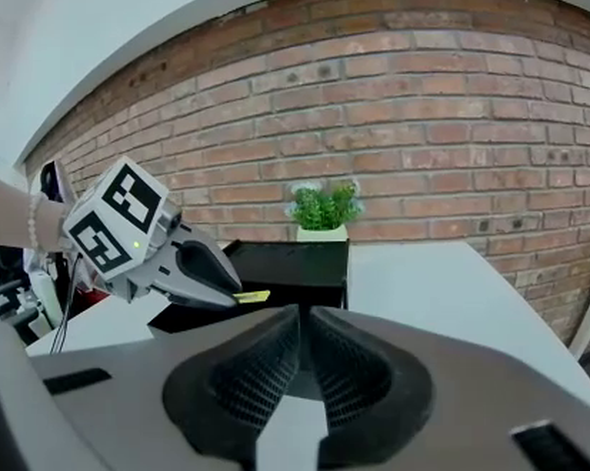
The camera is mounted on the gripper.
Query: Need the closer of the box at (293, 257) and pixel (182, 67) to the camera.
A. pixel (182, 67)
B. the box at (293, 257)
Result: B. the box at (293, 257)
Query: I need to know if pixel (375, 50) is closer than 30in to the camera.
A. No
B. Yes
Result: B. Yes
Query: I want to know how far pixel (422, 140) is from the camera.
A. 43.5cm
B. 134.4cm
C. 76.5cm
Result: A. 43.5cm
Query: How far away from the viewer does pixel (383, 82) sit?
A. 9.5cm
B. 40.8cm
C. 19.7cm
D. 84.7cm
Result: B. 40.8cm
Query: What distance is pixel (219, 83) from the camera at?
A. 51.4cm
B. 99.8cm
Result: A. 51.4cm
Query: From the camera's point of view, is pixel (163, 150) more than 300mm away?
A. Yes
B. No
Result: A. Yes
